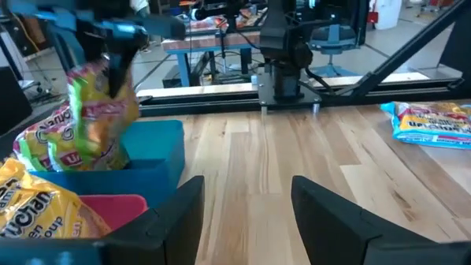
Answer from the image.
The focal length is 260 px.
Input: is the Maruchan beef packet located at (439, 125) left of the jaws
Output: Nope
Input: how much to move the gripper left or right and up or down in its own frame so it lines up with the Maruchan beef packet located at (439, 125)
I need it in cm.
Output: 31.1 right, 4.8 down
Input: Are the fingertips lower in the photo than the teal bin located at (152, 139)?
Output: Yep
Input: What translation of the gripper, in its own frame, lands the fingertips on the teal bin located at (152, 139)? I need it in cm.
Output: 13.3 left, 7.7 down, 29.0 forward
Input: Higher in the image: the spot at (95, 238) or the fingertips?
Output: The fingertips
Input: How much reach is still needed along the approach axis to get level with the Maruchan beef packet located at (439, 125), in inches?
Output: 10.9
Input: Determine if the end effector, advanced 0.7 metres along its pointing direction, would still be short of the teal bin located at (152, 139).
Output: Nope
